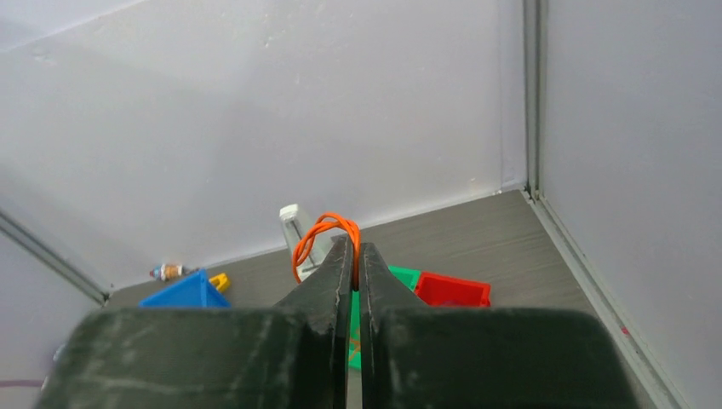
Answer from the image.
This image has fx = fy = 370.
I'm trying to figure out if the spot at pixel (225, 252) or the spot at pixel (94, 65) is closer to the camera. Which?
The spot at pixel (94, 65).
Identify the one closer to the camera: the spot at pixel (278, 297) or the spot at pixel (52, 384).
The spot at pixel (52, 384).
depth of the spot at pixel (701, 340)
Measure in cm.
~43.4 centimeters.
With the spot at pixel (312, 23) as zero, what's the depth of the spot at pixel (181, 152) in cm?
~14.2 centimeters.
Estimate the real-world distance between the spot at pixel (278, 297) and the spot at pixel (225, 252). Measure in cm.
~24.3 centimeters.
